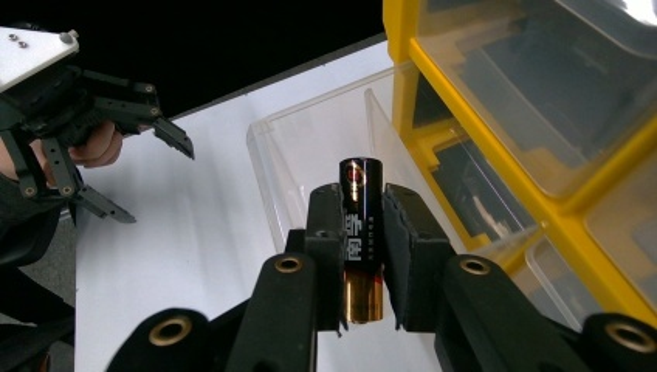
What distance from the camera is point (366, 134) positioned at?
246 millimetres

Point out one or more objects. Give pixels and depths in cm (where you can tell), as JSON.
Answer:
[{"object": "clear drawer", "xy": [310, 143]}, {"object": "black battery", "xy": [358, 233]}, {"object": "yellow organizer", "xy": [496, 158], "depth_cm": 15.2}]

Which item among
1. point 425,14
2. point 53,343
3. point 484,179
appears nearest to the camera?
point 425,14

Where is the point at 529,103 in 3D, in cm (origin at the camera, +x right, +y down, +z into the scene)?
(7.8, -3.3, 12.9)

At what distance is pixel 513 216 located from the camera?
0.756ft

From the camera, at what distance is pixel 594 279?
12.0 centimetres

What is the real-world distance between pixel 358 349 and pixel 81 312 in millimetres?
298

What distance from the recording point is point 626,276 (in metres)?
0.11

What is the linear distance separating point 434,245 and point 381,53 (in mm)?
485

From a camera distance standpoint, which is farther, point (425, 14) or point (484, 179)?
point (484, 179)

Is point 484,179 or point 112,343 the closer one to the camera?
point 484,179

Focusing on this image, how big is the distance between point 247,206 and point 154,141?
7.24 inches

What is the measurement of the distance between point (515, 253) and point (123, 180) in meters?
0.46

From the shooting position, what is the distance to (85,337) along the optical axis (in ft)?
1.13

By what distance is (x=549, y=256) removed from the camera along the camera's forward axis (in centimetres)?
13.9

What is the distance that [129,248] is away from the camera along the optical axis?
0.39m

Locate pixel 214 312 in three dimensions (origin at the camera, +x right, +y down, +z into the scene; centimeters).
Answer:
(-11.5, 12.7, 34.1)

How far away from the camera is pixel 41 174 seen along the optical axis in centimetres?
25.3
